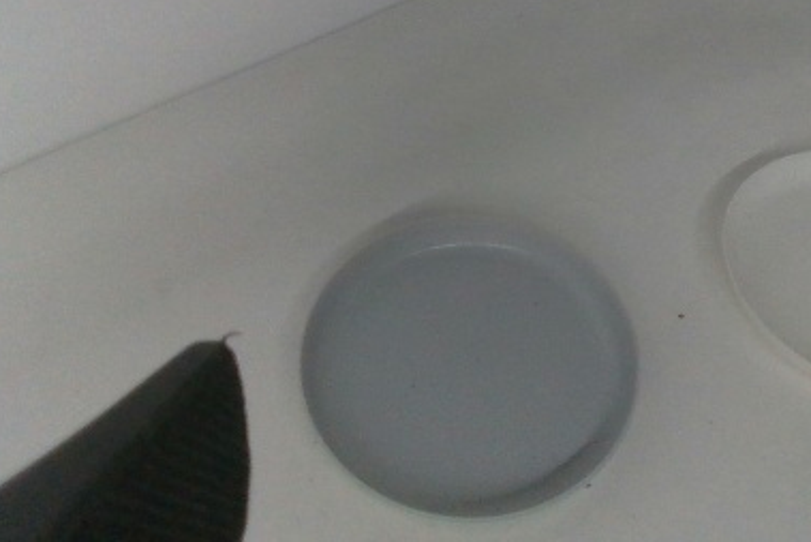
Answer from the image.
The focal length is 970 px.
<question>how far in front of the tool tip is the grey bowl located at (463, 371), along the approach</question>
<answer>The approach depth from the fingertips to the grey bowl located at (463, 371) is about 366 mm.</answer>
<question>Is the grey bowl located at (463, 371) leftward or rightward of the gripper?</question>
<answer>Compared with the jaws, the grey bowl located at (463, 371) is off to the left.</answer>
